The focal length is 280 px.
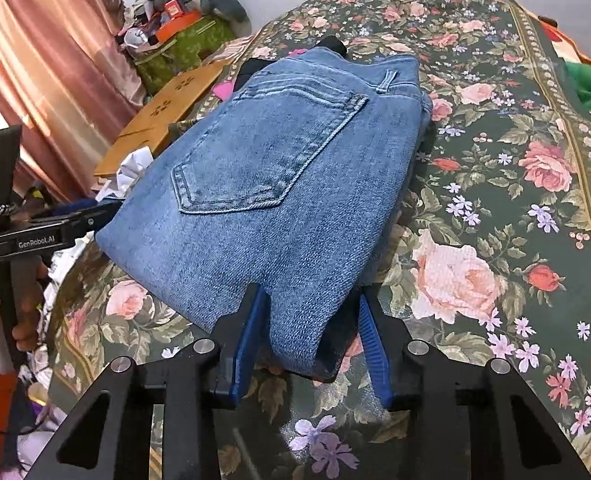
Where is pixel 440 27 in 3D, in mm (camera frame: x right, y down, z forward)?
(297, -439, 402)

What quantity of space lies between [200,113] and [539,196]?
1.969 ft

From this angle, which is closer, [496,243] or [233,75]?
[496,243]

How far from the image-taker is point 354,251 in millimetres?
105

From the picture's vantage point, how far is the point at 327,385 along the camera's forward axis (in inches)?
3.87

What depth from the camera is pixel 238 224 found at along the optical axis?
12.7 centimetres

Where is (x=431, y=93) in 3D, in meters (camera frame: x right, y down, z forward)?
(0.163, -0.177, 0.279)

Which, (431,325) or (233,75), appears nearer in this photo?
(431,325)

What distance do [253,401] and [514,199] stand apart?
0.20 m

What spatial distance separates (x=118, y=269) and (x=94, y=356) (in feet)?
0.20

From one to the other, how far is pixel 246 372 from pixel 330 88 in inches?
7.78

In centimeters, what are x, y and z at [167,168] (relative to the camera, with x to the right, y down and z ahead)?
(-9.0, -4.9, 17.7)

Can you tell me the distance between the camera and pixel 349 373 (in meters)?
0.10

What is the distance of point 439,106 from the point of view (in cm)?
26.6

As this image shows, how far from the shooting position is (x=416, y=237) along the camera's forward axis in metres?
0.15

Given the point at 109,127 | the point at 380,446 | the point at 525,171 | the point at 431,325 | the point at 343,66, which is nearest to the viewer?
the point at 380,446

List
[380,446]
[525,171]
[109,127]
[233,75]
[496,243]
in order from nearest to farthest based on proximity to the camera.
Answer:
[380,446]
[496,243]
[525,171]
[233,75]
[109,127]

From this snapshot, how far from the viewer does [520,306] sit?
105mm

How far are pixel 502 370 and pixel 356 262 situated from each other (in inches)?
2.52

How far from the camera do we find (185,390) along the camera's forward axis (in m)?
0.06

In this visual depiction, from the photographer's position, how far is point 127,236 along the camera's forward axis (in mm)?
152

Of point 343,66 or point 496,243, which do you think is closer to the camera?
point 496,243

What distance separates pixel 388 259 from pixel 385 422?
0.08 metres
